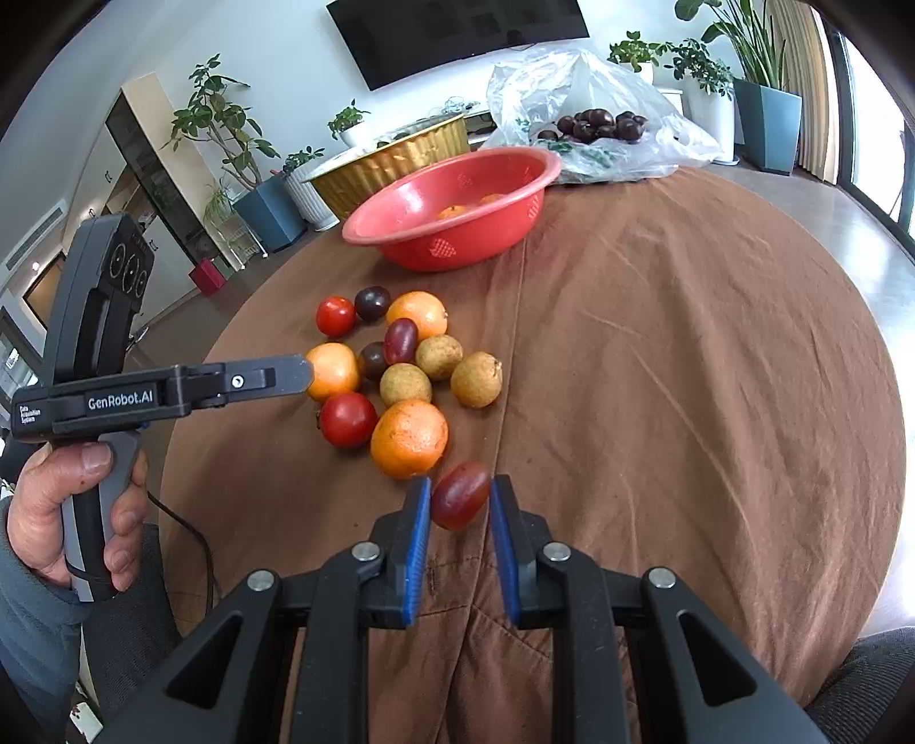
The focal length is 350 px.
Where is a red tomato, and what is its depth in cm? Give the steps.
Pixel: (347, 416)
Edge pixels: (335, 446), (358, 393)
Size in the image = sqrt((358 - 335)^2 + (446 - 393)^2) = 58 px
Actual size ≈ 3.1 cm
Distance from the camera = focal length * actual size / size in the image = 350 * 3.1 / 58 = 18.7 cm
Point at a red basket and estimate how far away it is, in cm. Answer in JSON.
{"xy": [395, 220], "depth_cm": 32.0}
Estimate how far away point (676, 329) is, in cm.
16.7
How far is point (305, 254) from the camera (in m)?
0.447
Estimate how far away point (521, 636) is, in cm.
10.7
